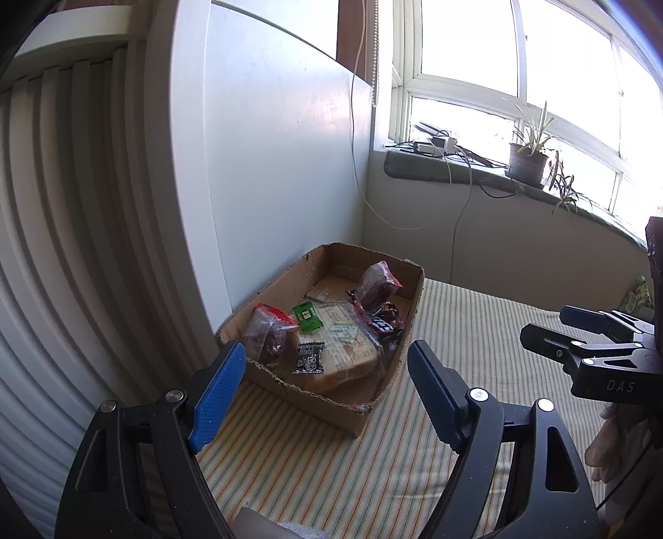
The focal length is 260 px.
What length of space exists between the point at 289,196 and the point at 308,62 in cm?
20.5

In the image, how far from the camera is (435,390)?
0.257ft

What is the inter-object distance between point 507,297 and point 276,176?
2.661 ft

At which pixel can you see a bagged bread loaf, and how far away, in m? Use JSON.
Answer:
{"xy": [343, 348], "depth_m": 0.251}

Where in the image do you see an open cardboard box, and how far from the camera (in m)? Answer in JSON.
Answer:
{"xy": [331, 408], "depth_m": 0.186}

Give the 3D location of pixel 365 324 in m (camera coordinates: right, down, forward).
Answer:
(0.045, 0.056, 0.288)

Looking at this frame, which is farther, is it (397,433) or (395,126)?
(395,126)

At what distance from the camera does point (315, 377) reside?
0.229 meters

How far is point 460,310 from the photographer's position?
374mm

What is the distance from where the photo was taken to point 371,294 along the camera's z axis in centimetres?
30.6

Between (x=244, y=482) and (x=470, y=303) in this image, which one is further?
(x=470, y=303)

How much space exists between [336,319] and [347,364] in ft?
0.210

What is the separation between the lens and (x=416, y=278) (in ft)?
1.221

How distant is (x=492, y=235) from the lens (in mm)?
644

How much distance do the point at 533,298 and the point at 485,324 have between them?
21.86 inches

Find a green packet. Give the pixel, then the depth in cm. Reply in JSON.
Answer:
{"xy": [308, 316], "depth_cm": 29.4}

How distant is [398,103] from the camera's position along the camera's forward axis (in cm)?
112.5

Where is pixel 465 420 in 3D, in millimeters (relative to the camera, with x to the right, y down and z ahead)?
(43, 45, 62)

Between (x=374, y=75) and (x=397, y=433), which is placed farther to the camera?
(x=374, y=75)

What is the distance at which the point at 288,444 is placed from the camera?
0.654 ft
